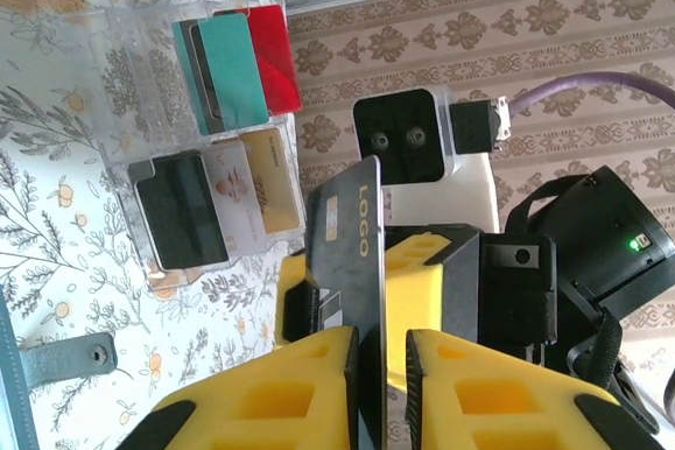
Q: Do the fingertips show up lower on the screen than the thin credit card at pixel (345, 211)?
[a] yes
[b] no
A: a
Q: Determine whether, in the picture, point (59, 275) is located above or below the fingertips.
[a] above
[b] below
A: a
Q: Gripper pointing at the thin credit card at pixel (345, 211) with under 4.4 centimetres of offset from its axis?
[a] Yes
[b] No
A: a
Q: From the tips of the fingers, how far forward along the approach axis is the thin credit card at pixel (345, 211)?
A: 20 millimetres
